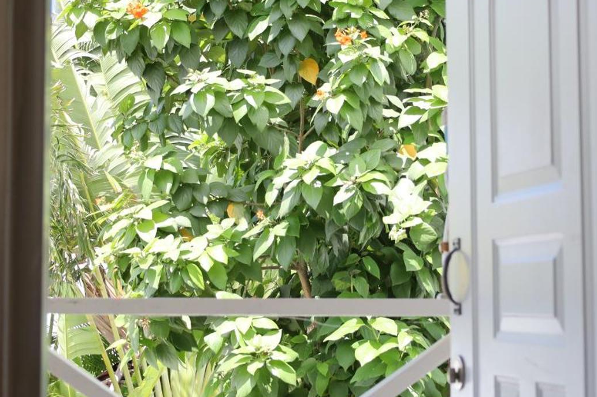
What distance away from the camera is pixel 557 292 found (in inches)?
67.2

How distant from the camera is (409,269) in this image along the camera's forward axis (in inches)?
184

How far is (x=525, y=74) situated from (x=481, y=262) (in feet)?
1.33

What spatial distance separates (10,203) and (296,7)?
155 inches

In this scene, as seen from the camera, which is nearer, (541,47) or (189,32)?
(541,47)

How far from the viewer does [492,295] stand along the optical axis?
2.01 m

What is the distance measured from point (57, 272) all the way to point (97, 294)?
0.25m

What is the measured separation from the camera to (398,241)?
4766mm

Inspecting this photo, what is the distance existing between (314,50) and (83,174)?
1439mm

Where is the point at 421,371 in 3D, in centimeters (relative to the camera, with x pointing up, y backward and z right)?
(-51, -306, 36)

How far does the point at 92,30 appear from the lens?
5.12 metres

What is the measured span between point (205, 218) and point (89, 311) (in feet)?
6.43

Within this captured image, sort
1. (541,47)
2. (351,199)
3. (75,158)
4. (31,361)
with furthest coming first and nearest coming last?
(75,158) > (351,199) > (541,47) > (31,361)

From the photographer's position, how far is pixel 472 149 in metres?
2.12

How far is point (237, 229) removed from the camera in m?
4.84

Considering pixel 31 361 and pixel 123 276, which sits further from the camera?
pixel 123 276

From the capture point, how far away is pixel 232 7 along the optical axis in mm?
5199

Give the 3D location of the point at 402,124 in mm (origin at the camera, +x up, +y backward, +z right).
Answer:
(333, -4658, 466)

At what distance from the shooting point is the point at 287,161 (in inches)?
182

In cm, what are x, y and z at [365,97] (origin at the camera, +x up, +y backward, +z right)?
(47, -478, 31)

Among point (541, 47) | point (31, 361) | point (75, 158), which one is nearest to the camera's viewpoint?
point (31, 361)

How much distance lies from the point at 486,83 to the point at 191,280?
2.73m

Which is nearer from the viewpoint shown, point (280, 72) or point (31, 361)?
point (31, 361)
